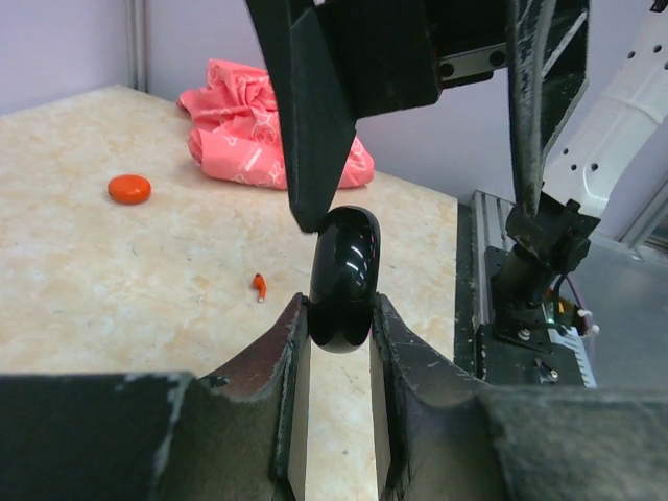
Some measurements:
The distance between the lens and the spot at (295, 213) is 129 millimeters.
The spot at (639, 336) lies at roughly 532 millimeters from the camera.
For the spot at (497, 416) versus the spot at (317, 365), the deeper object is the spot at (317, 365).
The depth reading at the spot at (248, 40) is 762 millimeters.
